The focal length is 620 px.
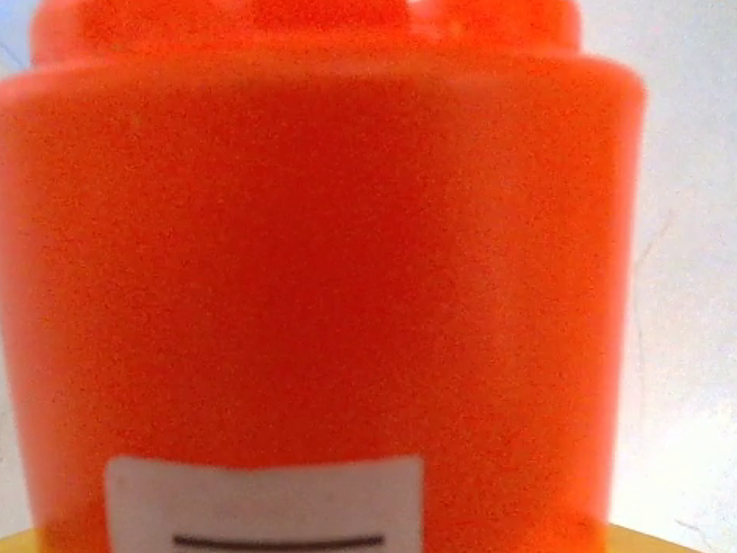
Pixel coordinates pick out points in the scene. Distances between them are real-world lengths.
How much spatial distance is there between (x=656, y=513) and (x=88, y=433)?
14.0 centimetres

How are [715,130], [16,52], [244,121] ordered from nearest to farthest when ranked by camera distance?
[244,121]
[16,52]
[715,130]

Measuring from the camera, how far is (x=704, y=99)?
0.611 ft

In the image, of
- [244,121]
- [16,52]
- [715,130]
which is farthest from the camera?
[715,130]

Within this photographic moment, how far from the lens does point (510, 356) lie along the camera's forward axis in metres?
0.050

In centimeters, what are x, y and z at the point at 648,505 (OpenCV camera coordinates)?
(6.6, 5.4, 14.7)

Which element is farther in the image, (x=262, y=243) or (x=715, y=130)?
(x=715, y=130)

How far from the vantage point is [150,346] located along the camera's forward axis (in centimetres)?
4.6

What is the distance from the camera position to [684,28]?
0.194 meters

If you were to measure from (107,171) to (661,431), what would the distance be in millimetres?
149

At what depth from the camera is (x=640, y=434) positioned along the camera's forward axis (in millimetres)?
152

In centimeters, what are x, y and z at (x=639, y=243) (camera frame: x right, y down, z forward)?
(7.1, -0.9, 16.9)

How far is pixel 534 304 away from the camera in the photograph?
5.1 centimetres

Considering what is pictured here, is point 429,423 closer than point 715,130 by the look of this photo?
Yes

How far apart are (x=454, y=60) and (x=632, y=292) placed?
13.4 centimetres

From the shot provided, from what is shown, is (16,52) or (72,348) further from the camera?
(16,52)

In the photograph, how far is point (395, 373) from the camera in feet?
0.153

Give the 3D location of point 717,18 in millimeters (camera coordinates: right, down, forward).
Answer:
(105, -78, 196)

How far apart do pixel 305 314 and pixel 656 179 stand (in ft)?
0.517

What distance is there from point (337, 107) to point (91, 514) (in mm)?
39

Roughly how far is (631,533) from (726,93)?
0.156 metres

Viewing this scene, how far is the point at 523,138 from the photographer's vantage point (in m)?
0.048

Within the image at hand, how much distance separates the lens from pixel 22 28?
0.163m
